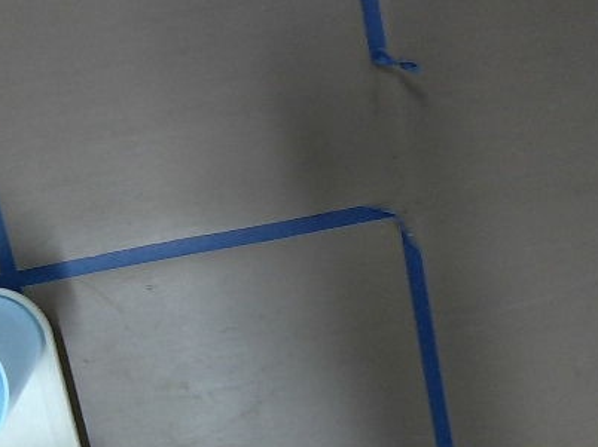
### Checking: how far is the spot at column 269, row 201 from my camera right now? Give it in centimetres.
40.7

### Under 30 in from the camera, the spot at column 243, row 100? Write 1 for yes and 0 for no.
1

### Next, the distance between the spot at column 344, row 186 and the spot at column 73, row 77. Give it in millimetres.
168

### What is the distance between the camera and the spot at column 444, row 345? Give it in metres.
0.423

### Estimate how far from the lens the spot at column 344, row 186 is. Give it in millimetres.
408

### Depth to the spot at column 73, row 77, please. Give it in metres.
0.394

